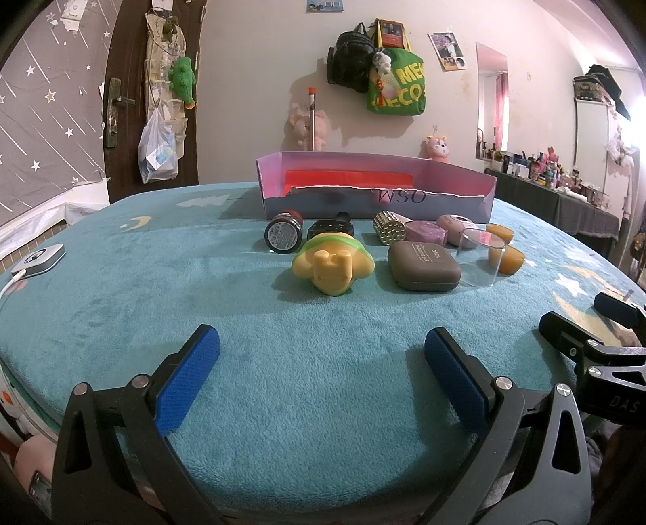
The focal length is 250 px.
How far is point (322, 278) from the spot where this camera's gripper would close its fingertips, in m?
0.024

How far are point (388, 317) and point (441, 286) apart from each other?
0.047 metres

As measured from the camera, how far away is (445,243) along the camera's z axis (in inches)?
8.93

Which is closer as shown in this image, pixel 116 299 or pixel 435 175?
pixel 116 299

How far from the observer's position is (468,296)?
14.7cm

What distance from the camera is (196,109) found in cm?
114.0

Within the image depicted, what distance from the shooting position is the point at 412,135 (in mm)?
1271

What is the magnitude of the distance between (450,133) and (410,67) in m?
0.509

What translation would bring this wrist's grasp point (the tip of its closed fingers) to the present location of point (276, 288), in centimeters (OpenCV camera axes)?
(-2.8, -1.5, 2.5)

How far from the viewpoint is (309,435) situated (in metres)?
0.072

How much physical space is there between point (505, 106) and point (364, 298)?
1.950 m

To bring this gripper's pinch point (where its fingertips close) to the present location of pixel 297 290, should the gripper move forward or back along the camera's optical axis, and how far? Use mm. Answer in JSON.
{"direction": "forward", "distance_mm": 25}

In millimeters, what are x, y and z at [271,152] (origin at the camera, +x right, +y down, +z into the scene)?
(-276, -594, 1301)

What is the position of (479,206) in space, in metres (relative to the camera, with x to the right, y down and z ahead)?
(0.212, -0.068, 0.281)

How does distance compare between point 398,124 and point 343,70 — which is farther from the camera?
point 398,124

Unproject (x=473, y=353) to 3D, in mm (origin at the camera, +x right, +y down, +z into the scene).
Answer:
(77, 48, 101)

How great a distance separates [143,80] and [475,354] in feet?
3.951

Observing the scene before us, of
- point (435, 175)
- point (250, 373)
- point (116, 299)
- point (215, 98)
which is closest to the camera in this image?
point (250, 373)

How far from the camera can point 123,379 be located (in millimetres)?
79

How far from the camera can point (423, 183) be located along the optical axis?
48.2 centimetres

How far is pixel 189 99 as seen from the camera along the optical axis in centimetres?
90.4

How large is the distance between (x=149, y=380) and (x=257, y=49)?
1.569 m

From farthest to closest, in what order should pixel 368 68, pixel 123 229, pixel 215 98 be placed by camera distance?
pixel 215 98 → pixel 368 68 → pixel 123 229

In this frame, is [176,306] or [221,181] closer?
[176,306]

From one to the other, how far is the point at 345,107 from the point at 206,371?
142.5cm

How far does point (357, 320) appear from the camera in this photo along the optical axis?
0.426 feet

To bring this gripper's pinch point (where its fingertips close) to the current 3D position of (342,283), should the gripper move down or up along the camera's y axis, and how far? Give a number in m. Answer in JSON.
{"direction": "up", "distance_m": 0.020}
